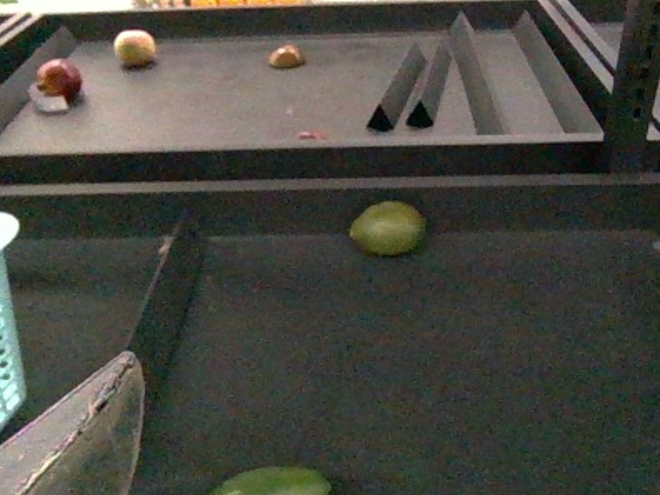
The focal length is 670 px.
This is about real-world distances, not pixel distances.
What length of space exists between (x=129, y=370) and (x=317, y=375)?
581 mm

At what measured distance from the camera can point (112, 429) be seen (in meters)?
0.088

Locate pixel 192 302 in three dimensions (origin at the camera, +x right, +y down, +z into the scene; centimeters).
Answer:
(-15.7, 6.3, 76.8)

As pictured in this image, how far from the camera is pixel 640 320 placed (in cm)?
70.4

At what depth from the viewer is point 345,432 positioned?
1.976 ft

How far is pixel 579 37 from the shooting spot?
120.4cm

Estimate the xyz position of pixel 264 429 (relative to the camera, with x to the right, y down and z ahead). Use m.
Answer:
(-0.060, 0.165, 0.611)

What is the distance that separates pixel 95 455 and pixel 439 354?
24.36 inches

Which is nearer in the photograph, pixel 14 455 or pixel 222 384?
pixel 14 455

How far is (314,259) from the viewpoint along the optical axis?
820 mm

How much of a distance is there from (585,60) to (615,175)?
1.086 ft

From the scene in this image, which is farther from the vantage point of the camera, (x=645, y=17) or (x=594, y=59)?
(x=594, y=59)

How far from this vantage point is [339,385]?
2.141 feet

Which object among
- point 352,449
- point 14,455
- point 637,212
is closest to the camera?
point 14,455

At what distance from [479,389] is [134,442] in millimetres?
577

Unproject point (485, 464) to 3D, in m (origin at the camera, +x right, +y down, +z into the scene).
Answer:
(0.133, 0.185, 0.563)

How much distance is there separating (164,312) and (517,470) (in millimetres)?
389

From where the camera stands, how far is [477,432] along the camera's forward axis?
593 millimetres

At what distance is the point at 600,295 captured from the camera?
740 mm

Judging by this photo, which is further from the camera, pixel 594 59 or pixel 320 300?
pixel 594 59

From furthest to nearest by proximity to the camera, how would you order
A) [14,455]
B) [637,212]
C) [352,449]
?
[637,212] → [352,449] → [14,455]

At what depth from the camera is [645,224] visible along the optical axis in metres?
0.844

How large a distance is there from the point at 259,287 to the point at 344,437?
24.2cm
